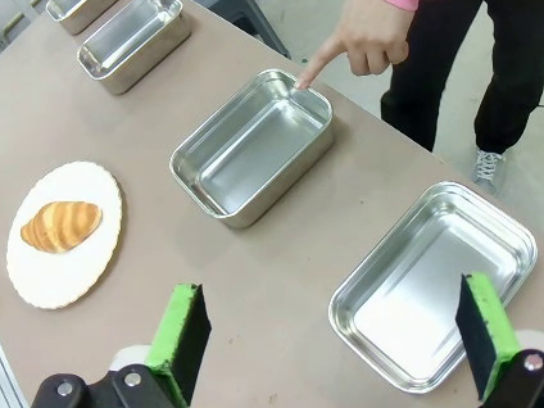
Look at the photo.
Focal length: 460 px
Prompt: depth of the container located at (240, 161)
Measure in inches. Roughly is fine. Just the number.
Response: 23

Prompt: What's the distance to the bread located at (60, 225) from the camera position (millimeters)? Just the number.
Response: 563

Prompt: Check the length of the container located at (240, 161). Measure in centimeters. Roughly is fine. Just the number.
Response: 19

